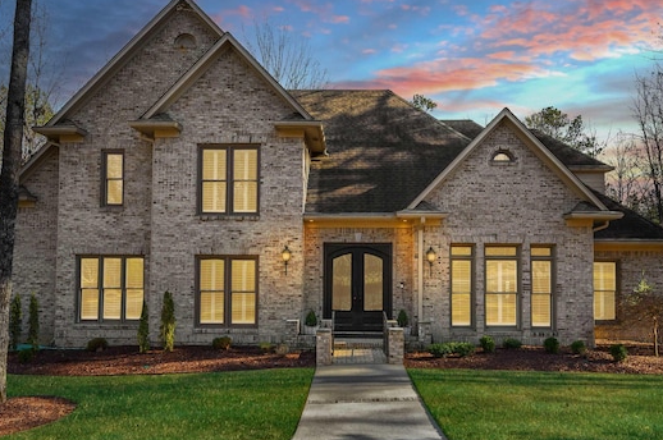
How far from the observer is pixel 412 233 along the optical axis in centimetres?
1750

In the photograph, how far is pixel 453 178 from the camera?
1702 cm

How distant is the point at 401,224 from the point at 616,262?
7.24 m

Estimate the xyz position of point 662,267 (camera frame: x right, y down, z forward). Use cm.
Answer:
(1050, 152, 1887)

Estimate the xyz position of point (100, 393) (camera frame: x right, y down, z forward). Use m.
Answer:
(-4.50, 3.38, 11.59)

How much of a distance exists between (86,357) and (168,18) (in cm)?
1030

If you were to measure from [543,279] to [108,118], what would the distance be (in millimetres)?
13796

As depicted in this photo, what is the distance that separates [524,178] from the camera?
668 inches

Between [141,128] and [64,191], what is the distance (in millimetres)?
3293

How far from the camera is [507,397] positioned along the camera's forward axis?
10.8 m

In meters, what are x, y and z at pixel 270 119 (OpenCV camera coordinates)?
(-1.75, -2.89, 17.09)

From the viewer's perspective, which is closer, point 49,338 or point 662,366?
point 662,366

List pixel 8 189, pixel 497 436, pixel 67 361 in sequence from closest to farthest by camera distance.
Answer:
pixel 497 436, pixel 8 189, pixel 67 361

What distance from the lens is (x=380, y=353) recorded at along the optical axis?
50.6 ft

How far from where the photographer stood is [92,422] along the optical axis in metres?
9.22

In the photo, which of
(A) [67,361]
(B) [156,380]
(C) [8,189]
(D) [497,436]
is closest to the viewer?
(D) [497,436]

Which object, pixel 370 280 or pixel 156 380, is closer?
pixel 156 380

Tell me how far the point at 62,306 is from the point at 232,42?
9222 millimetres

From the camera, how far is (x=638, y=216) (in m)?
19.7

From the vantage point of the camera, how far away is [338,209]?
17.7 meters

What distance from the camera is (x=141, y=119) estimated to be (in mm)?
16482

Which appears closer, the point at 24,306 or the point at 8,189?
the point at 8,189

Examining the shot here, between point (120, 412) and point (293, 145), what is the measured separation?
9266 mm
